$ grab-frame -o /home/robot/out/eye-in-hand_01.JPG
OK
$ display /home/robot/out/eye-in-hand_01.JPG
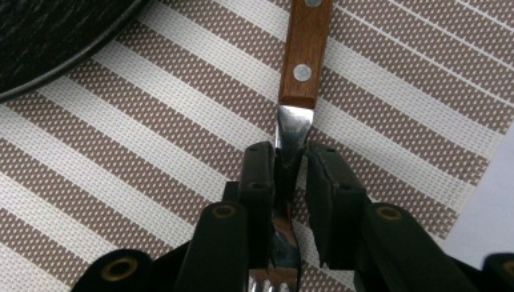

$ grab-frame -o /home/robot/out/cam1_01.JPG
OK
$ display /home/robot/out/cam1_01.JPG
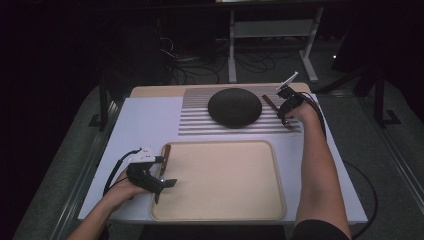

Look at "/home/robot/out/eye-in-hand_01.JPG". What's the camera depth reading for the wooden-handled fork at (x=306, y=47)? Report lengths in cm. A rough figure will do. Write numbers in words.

Eight centimetres

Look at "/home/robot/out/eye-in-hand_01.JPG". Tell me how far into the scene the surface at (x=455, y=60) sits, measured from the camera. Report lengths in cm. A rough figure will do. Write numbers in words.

Eleven centimetres

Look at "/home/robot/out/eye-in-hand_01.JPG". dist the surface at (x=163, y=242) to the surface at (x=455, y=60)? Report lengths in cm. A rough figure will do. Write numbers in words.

Thirteen centimetres

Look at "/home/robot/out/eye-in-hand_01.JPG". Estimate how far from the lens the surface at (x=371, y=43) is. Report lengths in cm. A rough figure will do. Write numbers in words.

Eleven centimetres

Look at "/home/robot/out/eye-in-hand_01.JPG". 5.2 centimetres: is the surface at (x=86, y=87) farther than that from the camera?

Yep

